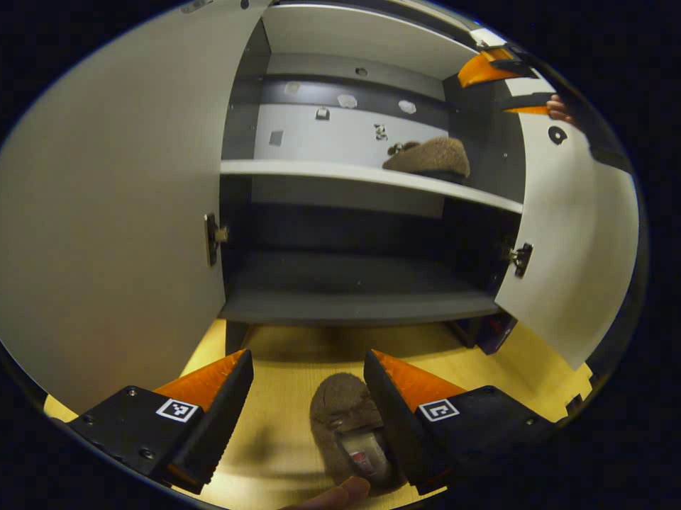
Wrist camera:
- Estimate the distance between the camera and the surface at x=284, y=258. [centimetres] Digits only.
= 46.3
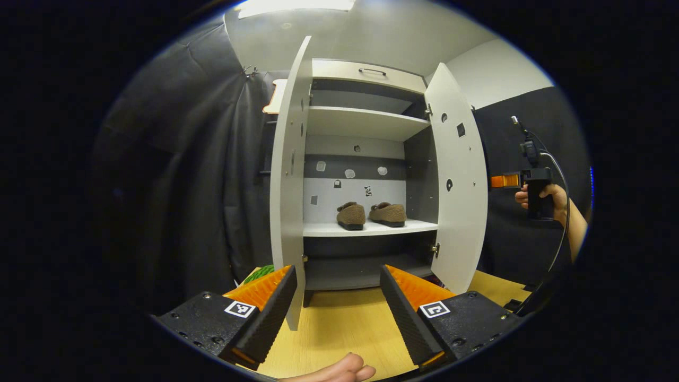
- Estimate the distance between the camera and the surface at x=398, y=171. [centimetres] Digits only.
= 77.5
